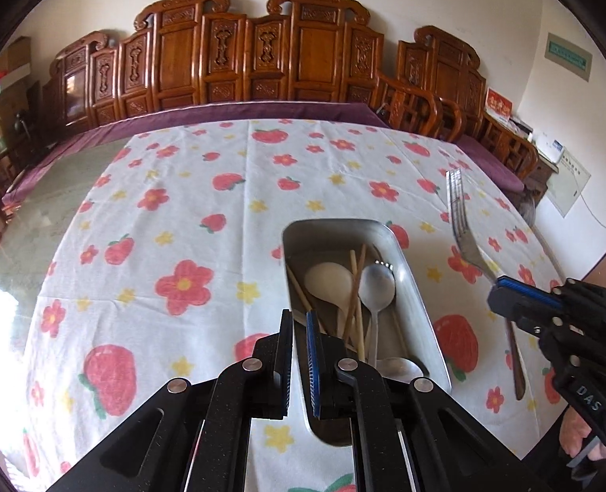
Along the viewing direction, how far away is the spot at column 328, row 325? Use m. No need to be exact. Approx. 0.23 metres
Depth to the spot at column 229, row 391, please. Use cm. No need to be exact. Approx. 6 centimetres
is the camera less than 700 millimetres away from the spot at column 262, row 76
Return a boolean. False
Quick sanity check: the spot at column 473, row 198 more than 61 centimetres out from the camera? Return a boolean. False
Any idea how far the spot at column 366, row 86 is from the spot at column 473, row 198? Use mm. Approx. 953 millimetres
